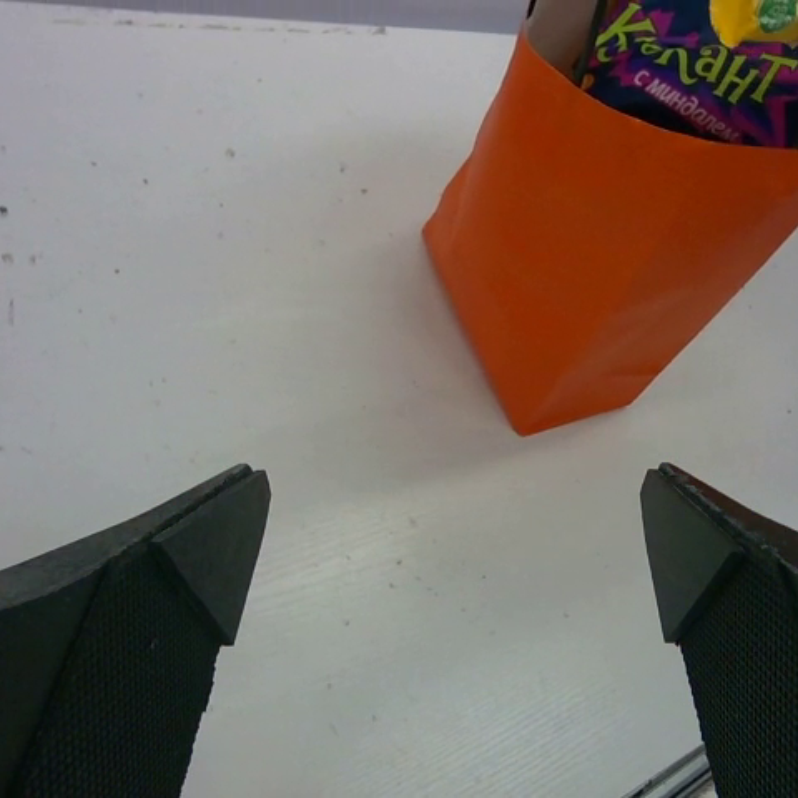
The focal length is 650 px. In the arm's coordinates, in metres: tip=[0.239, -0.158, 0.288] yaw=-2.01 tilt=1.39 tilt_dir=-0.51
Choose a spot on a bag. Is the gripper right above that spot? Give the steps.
Bag: at (592, 233)
Where the gripper would land: (297, 676)
Offset right in the picture ≈ 0.100 m
Offset up in the picture ≈ 0.196 m
Picture right, in the arm's axes = (cos(yaw), sin(yaw)) = (cos(-2.01), sin(-2.01)) = (-0.425, -0.905)
Picture up, in the arm's axes = (-sin(yaw), cos(yaw)) = (0.905, -0.425)
Move = offset right × picture right + offset up × picture up = 0.100 × (-0.425, -0.905) + 0.196 × (0.905, -0.425) = (0.135, -0.174) m
New position = tip + move = (0.239, -0.158) + (0.135, -0.174) = (0.374, -0.332) m
Distance to move = √(0.135² + (-0.174)²) = 0.220 m
Lined up (within 0.02 m)? 0.220 ≥ 0.02, so no
